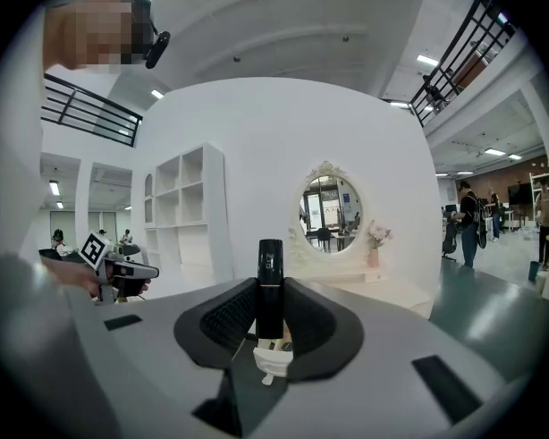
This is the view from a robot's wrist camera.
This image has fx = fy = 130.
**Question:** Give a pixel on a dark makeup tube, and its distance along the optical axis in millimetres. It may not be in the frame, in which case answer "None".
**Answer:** (269, 285), 100 mm

